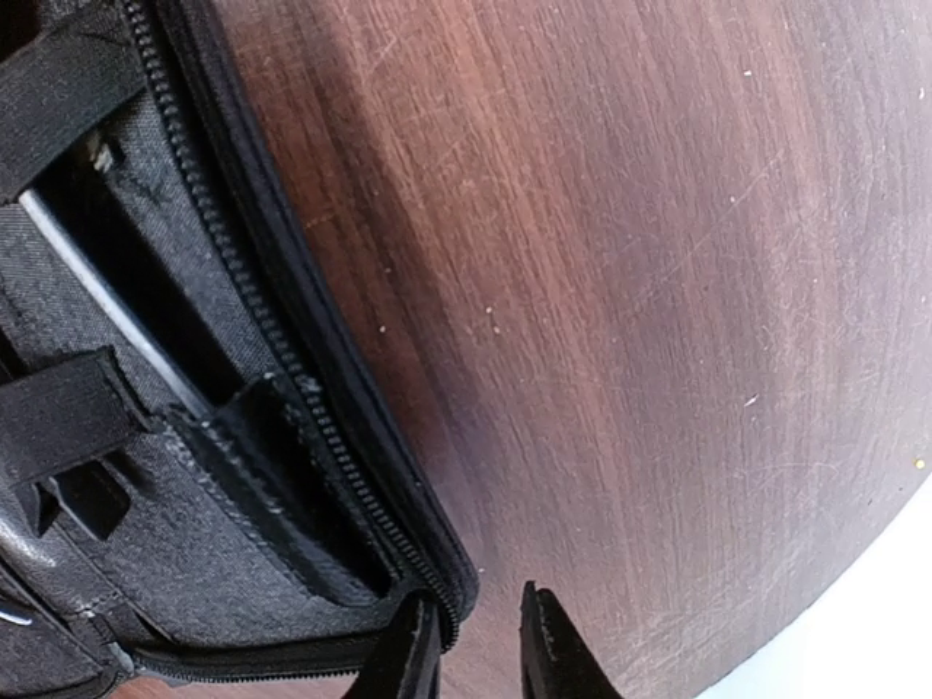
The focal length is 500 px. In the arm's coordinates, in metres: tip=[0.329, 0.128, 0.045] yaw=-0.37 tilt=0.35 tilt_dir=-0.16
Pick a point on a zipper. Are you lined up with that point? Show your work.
Zipper: at (238, 262)
Going straight down, the gripper lands at: (460, 568)
Error right in the picture ≈ -0.034 m
Error up in the picture ≈ 0.071 m
Picture right, in the arm's axes = (cos(yaw), sin(yaw)) = (cos(-0.37), sin(-0.37)) = (0.932, -0.362)
Picture up, in the arm's axes = (-sin(yaw), cos(yaw)) = (0.362, 0.932)
Move = error right · picture right + error up · picture up = -0.034 · (0.932, -0.362) + 0.071 · (0.362, 0.932) = (-0.006, 0.078) m
Target = tip + move = (0.329, 0.128) + (-0.006, 0.078) = (0.323, 0.206) m
Distance to move = √((-0.006)² + 0.078²) = 0.078 m
Lined up (within 0.02 m)? 0.078 ≥ 0.02, so no
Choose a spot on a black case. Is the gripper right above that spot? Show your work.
Black case: at (222, 516)
Going straight down, the gripper lands at: (460, 568)
Error right in the picture ≈ -0.050 m
Error up in the picture ≈ 0.018 m
Picture right, in the arm's axes = (cos(yaw), sin(yaw)) = (cos(-0.37), sin(-0.37)) = (0.932, -0.362)
Picture up, in the arm's axes = (-sin(yaw), cos(yaw)) = (0.362, 0.932)
Move = error right · picture right + error up · picture up = -0.050 · (0.932, -0.362) + 0.018 · (0.362, 0.932) = (-0.040, 0.035) m
Target = tip + move = (0.329, 0.128) + (-0.040, 0.035) = (0.289, 0.163) m
Distance to move = √((-0.040)² + 0.035²) = 0.053 m
Lined up (within 0.02 m)? 0.053 ≥ 0.02, so no
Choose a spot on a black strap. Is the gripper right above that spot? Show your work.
Black strap: at (95, 57)
Going straight down, the gripper lands at: (460, 568)
Error right in the picture ≈ -0.057 m
Error up in the picture ≈ 0.110 m
Picture right, in the arm's axes = (cos(yaw), sin(yaw)) = (cos(-0.37), sin(-0.37)) = (0.932, -0.362)
Picture up, in the arm's axes = (-sin(yaw), cos(yaw)) = (0.362, 0.932)
Move = error right · picture right + error up · picture up = -0.057 · (0.932, -0.362) + 0.110 · (0.362, 0.932) = (-0.013, 0.123) m
Target = tip + move = (0.329, 0.128) + (-0.013, 0.123) = (0.316, 0.251) m
Distance to move = √((-0.013)² + 0.123²) = 0.124 m
Lined up (within 0.02 m)? 0.124 ≥ 0.02, so no
